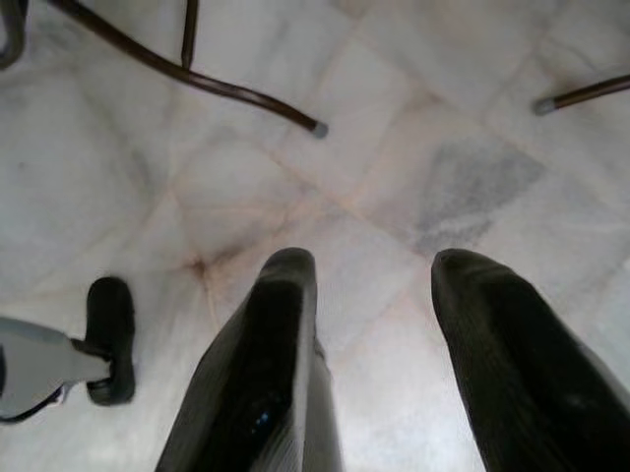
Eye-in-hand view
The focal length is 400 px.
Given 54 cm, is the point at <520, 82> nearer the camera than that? no
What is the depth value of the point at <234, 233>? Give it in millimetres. 647 mm
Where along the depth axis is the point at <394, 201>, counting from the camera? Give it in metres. 0.652 m
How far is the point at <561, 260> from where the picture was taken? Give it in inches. 24.9 in
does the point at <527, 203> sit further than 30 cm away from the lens yes
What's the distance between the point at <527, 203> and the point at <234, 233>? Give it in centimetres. 48.3 cm
